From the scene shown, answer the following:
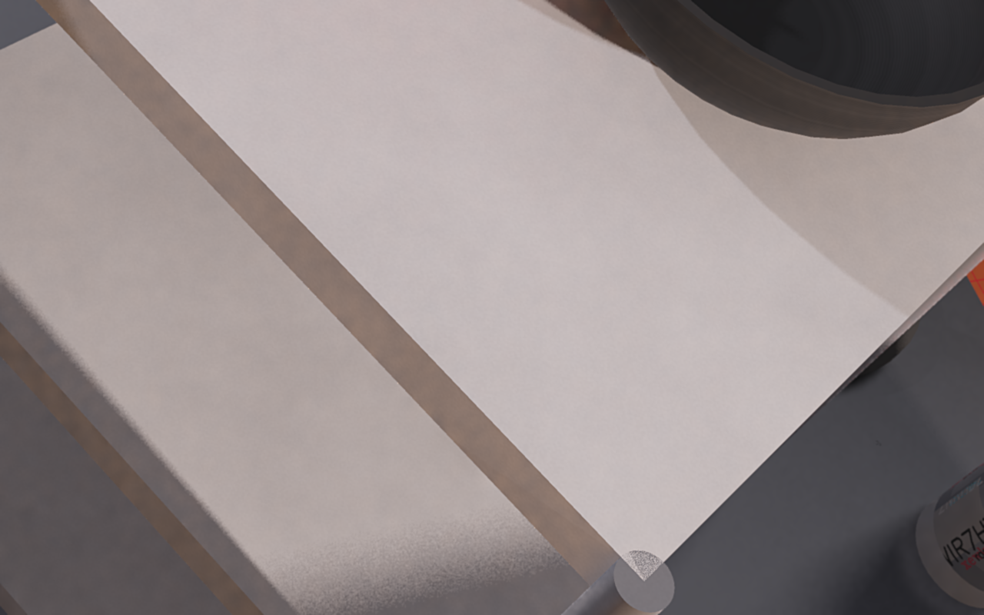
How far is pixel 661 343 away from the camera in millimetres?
374

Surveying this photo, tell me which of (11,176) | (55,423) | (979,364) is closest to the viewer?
(11,176)

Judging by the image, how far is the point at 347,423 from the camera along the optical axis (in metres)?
0.506

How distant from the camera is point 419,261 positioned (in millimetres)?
362

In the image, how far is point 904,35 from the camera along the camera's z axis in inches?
17.46

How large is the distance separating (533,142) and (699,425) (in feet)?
0.259

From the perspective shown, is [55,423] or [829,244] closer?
[829,244]

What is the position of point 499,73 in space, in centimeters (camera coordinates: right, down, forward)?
(0.2, -5.7, 40.0)

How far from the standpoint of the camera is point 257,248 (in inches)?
20.78

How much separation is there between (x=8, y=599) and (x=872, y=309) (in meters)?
0.344

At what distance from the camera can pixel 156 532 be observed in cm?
62.3

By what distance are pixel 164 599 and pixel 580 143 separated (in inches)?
11.62

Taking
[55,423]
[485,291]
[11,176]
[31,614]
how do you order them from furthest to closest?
[55,423], [31,614], [11,176], [485,291]

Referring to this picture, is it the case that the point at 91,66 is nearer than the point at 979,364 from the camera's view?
Yes

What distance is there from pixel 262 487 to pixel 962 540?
382 millimetres

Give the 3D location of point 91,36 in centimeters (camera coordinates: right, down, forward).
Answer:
(-9.0, -6.1, 37.4)

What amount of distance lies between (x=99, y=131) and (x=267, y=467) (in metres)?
0.126

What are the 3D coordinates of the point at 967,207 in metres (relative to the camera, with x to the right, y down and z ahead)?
(0.125, -0.026, 0.435)

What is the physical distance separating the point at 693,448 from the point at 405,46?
118 mm

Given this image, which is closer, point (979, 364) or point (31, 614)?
point (31, 614)

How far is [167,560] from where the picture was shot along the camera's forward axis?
0.619 m

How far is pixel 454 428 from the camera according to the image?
0.357 metres

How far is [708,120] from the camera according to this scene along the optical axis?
418 millimetres
